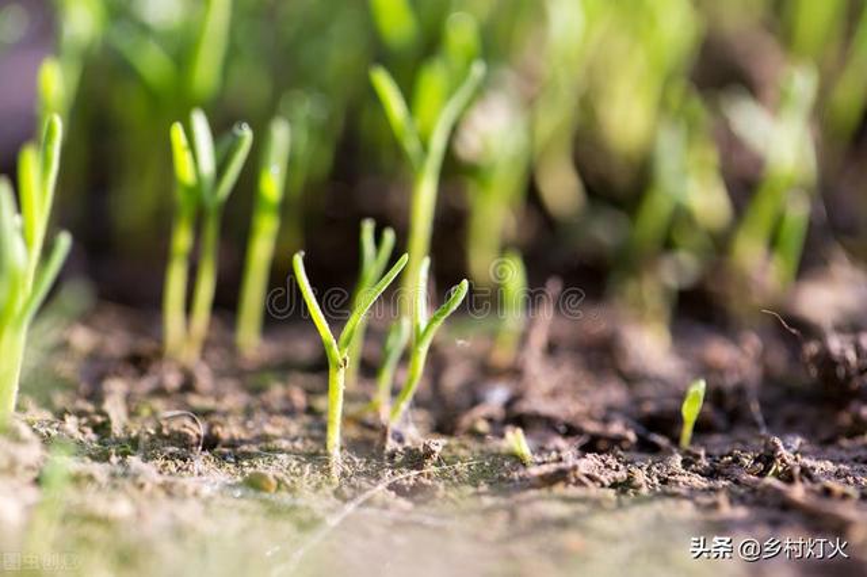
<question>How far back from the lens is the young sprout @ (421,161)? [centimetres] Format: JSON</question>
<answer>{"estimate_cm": 22}</answer>
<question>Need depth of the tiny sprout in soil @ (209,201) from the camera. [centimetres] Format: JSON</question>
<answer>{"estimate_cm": 21}</answer>
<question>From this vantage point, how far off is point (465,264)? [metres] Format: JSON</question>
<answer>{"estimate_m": 0.27}</answer>
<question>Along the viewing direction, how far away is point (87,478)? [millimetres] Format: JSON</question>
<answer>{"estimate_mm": 177}</answer>
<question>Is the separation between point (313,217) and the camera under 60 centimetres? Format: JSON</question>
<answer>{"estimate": true}</answer>
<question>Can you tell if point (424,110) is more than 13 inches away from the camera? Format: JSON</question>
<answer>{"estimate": false}</answer>
